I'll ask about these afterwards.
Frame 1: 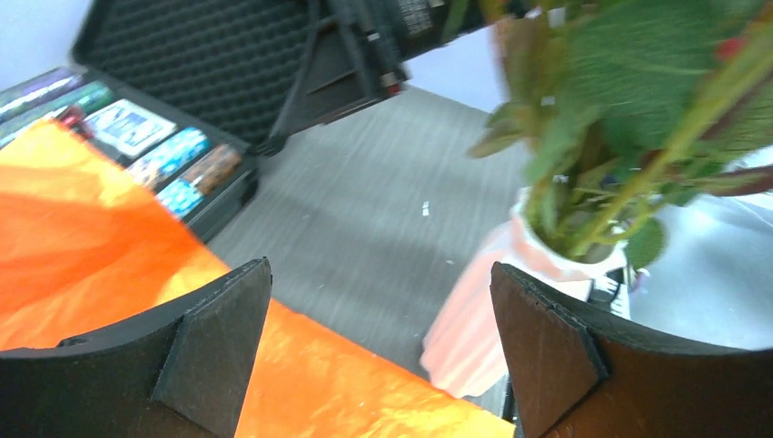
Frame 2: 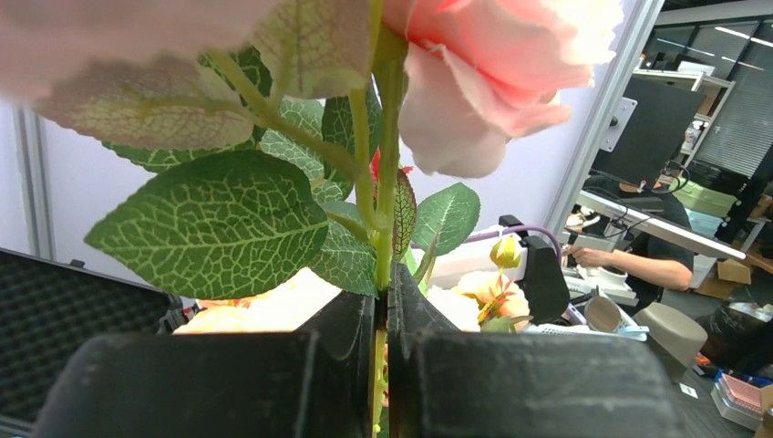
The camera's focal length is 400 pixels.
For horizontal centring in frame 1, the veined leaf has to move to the left.
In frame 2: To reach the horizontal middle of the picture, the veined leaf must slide right.
